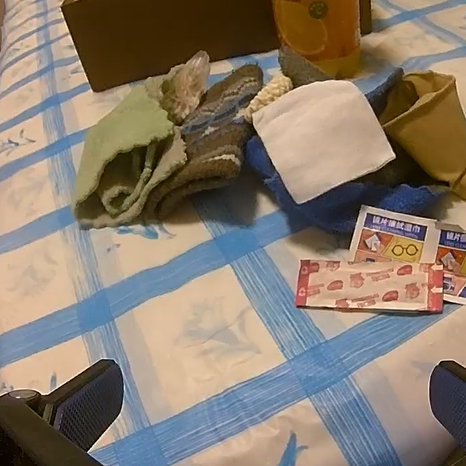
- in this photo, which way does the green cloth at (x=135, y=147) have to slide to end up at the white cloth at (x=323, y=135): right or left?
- right
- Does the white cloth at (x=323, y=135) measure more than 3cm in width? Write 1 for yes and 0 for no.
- 1
